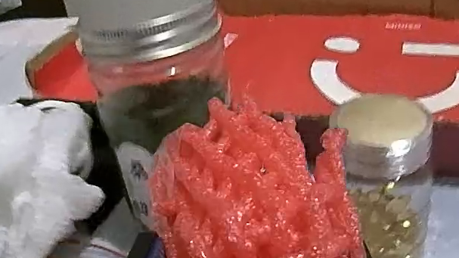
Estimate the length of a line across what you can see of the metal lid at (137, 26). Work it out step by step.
Actual span: about 5.3 cm
Endpoints: (80, 40), (217, 8)
Span in the image = sqrt((217 - 80)^2 + (40 - 8)^2) = 141 px
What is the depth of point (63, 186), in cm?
15.7
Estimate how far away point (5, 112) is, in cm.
15.8
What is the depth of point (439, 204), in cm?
22.9
